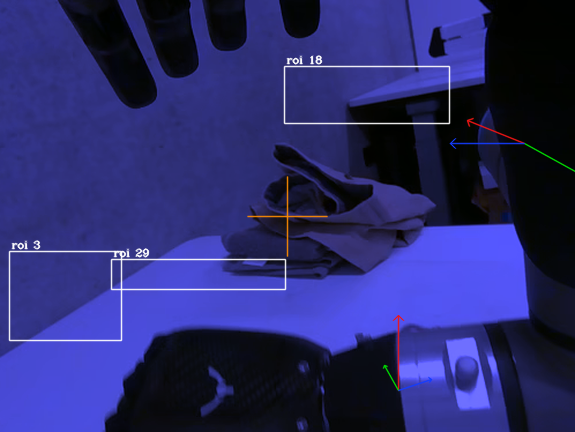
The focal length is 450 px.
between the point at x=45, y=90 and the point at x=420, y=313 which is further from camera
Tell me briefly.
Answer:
Looks like the point at x=45, y=90.
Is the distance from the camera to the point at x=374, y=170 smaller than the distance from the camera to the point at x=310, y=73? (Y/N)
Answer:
N
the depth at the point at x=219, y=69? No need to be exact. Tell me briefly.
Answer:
1115 mm.
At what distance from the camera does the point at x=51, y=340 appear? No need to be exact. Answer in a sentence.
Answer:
The point at x=51, y=340 sits about 691 mm away.
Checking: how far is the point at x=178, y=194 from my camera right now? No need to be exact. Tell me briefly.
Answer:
990 mm from the camera.
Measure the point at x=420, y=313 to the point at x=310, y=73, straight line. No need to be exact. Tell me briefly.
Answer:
~1156 mm
